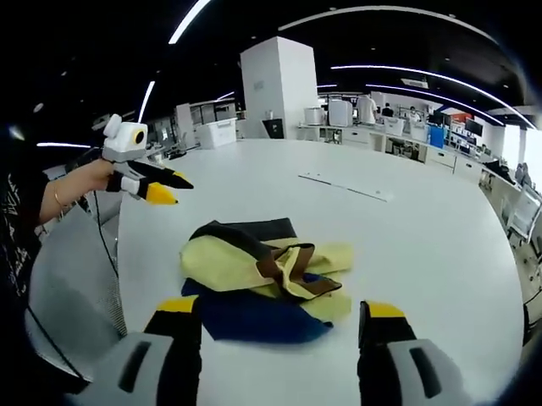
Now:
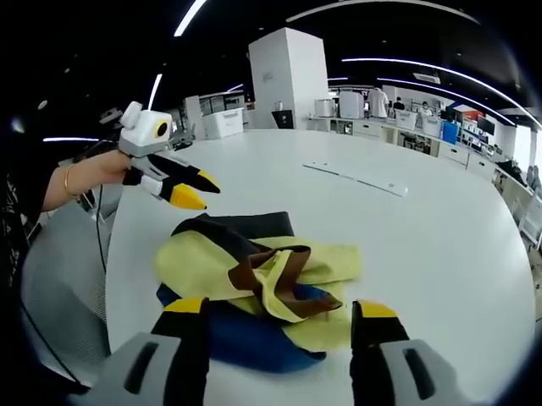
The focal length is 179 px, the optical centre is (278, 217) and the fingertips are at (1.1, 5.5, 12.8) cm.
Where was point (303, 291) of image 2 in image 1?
[310, 278]
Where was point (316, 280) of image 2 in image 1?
[319, 270]
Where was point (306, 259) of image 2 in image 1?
[311, 253]
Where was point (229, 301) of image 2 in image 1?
[250, 289]
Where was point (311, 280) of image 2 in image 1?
[315, 270]
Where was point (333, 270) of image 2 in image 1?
[331, 262]
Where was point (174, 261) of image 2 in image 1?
[199, 260]
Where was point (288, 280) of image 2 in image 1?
[298, 270]
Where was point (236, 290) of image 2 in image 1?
[262, 278]
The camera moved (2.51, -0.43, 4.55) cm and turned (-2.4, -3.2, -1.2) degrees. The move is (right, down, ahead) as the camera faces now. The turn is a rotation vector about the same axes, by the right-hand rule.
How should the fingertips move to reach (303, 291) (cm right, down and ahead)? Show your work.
Match in image 1: (310, 278)
Lens distortion: small
With the camera's turn undone = (310, 278) rotated by (2.4, 3.2, 1.2) degrees = (319, 271)
Disparity in y = 271 − 291 = -20 px
Pixels from centre = 271 − 217 = 54 px
Depth = (focal length × move down − pixels from centre × move ahead) ÷ disparity = (179 × (-0.43) − 54 × 4.55) ÷ (-20) = (-76.97 − 245.7) ÷ (-20) = -322.67 ÷ (-20) = 16.1 cm
Right of the camera ≈ 2.4 cm
Down from the camera ≈ 7.2 cm
From the fingertips = (right, down, depth) − fingertips = (2.4, 7.2, 16.1) − (1.1, 5.5, 12.8) = (1.3, 1.7, 3.3) cm
Would closing now pinch that exact spot? no
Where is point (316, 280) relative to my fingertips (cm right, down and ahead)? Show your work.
Match in image 1: (319, 270)
Lens distortion: small
With the camera's turn undone = (319, 270) rotated by (2.4, 3.2, 1.2) degrees = (328, 264)
Disparity in y = 264 − 280 = -16 px
Pixels from centre = 264 − 217 = 47 px
Depth = (focal length × move down − pixels from centre × move ahead) ÷ disparity = (179 × (-0.43) − 47 × 4.55) ÷ (-16) = (-76.97 − 213.85) ÷ (-16) = -290.82 ÷ (-16) = 18.2 cm
Right of the camera ≈ 4.1 cm
Down from the camera ≈ 6.8 cm
From the fingertips = (right, down, depth) − fingertips = (4.1, 6.8, 18.2) − (1.1, 5.5, 12.8) = (3.0, 1.3, 5.4) cm
Would closing now pinch that exact spot? no
